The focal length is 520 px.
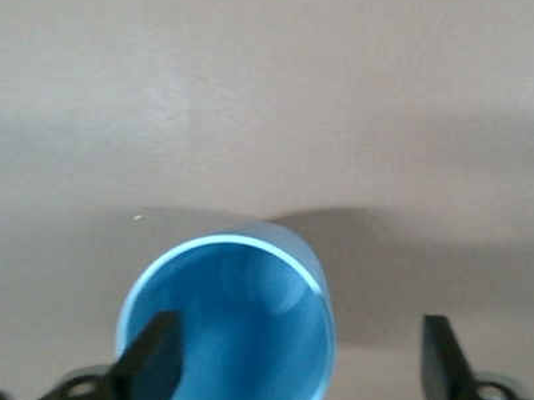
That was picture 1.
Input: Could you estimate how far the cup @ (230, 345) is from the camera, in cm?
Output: 26.8
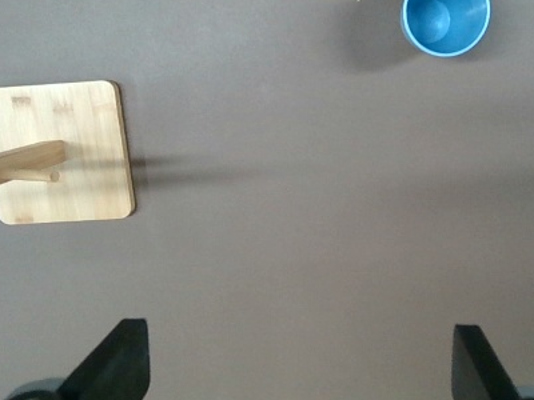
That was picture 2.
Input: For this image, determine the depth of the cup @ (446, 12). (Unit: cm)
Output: 52.3
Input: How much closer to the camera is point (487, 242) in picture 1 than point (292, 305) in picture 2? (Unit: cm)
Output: 37.0
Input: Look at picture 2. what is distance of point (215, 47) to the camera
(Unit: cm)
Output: 57.5
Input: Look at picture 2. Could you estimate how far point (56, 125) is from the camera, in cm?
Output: 61.8
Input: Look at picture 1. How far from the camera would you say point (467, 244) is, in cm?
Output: 27.4
